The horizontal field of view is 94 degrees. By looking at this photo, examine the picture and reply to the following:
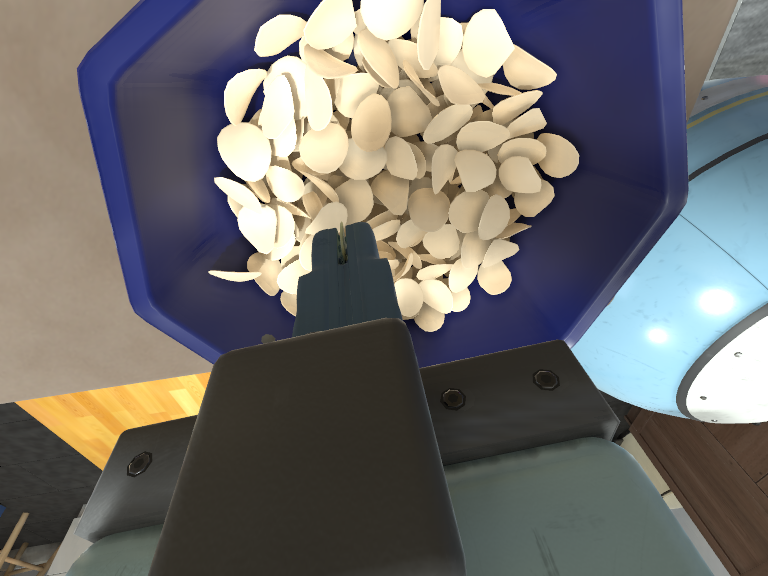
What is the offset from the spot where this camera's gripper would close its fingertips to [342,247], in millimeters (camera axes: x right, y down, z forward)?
(0, 0, -21)

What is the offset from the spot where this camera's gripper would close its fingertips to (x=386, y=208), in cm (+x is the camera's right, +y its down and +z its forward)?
(1.7, -3.5, 7.1)

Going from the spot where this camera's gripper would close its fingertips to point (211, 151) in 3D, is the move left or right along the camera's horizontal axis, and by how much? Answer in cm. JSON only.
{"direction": "left", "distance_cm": 6.9}

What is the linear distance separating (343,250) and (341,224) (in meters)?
0.010

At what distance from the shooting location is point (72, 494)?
182.3cm

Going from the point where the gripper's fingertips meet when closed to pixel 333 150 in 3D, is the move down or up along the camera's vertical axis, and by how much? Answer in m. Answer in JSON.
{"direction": "up", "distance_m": 0.054}

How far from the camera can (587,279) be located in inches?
7.89

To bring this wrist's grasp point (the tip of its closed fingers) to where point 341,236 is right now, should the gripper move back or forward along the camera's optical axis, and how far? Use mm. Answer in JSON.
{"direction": "back", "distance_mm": 20}

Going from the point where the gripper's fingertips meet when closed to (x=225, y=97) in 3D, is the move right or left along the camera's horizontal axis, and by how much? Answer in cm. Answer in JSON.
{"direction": "left", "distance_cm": 5.4}

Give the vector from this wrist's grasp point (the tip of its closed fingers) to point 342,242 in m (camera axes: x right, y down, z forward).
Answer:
(0.000, -0.002, -0.021)

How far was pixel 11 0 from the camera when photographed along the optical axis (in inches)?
6.61

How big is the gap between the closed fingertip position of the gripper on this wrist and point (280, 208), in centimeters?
7.3

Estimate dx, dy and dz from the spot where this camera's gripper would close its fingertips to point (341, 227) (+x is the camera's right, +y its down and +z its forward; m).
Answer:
(-0.001, -0.008, -0.020)

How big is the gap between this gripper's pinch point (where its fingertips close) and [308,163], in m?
0.058

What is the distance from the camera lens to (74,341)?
298mm

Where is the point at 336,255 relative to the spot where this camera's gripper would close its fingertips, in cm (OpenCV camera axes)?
(-0.2, 0.3, -2.5)

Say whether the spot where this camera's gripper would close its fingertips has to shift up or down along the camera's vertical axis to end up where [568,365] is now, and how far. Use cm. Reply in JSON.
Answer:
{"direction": "down", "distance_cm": 3.0}

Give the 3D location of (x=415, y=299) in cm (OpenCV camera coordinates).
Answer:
(2.2, 0.8, 25.0)
